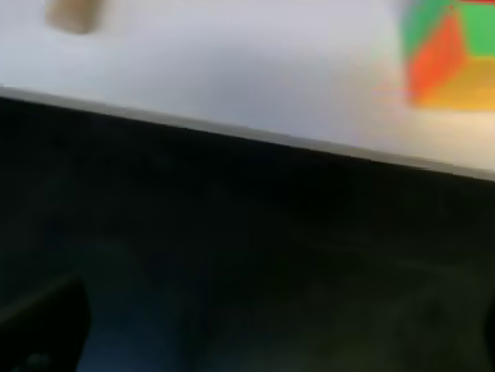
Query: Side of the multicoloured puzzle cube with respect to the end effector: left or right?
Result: right
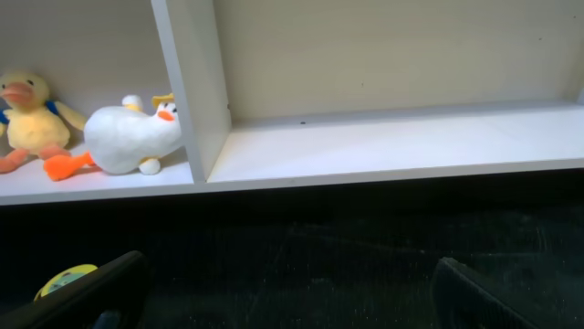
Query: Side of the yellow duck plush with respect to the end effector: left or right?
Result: left
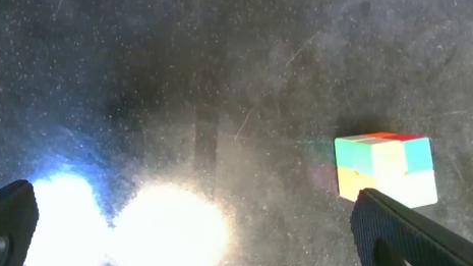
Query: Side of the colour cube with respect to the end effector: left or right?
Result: right
